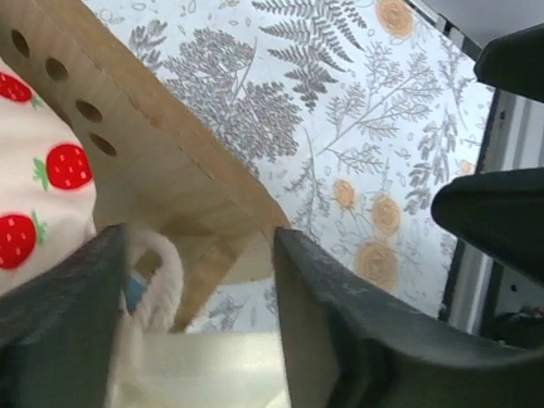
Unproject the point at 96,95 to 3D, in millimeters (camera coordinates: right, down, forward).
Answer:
(-57, -35, 169)

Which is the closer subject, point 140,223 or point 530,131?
point 140,223

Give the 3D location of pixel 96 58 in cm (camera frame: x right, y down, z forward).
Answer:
(-5.3, -4.4, 15.7)

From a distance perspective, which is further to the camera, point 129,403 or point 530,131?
point 530,131

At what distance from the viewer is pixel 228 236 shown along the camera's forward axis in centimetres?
19.4

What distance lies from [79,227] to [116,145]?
0.042 m

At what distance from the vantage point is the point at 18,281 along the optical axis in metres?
0.143

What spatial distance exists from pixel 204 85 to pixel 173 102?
0.189 metres

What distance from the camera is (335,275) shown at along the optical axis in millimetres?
109

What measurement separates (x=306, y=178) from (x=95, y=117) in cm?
21.6

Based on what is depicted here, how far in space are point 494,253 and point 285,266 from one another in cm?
5.4

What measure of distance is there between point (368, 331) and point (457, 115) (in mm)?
436

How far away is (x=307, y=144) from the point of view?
38.7 centimetres

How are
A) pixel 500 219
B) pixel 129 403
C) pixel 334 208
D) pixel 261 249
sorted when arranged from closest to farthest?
pixel 500 219, pixel 129 403, pixel 261 249, pixel 334 208

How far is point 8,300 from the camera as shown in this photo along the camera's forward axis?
89mm

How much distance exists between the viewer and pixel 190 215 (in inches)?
7.74

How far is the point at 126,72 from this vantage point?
161 mm

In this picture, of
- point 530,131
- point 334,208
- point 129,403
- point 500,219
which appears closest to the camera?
point 500,219

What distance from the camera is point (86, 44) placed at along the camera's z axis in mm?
156

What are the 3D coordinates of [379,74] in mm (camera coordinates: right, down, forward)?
(84, -103, 439)

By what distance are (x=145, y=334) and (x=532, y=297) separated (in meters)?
0.395

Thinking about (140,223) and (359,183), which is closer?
(140,223)

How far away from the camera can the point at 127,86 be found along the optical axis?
0.527ft
